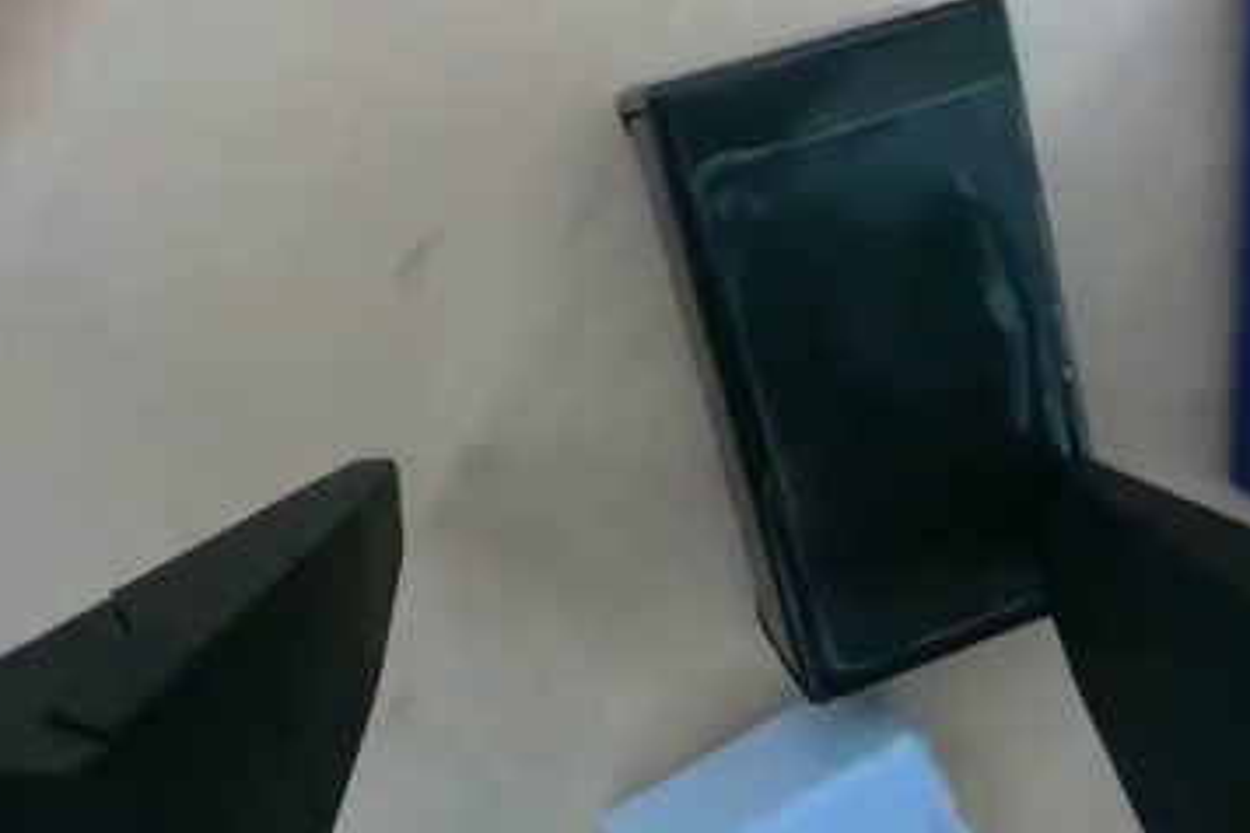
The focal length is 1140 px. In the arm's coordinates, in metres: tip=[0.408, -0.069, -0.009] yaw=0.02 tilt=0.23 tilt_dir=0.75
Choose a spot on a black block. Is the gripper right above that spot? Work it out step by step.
Black block: pixel (870, 390)
Going straight down, the gripper lands at: (727, 499)
Offset right in the picture ~ 0.010 m
Offset up in the picture ~ 0.014 m
Picture right, in the arm's axes = (cos(yaw), sin(yaw)) = (cos(0.02), sin(0.02)) = (1.000, 0.020)
Picture up, in the arm's axes = (-sin(yaw), cos(yaw)) = (-0.020, 1.000)
Move = offset right * picture right + offset up * picture up = 0.010 * (1.000, 0.020) + 0.014 * (-0.020, 1.000) = (0.010, 0.014) m
New position = tip + move = (0.408, -0.069) + (0.010, 0.014) = (0.418, -0.055) m
Distance to move = sqrt(0.010**2 + 0.014**2) = 0.017 m
Lined up (within 0.02 m)? 0.017 < 0.02, so yes
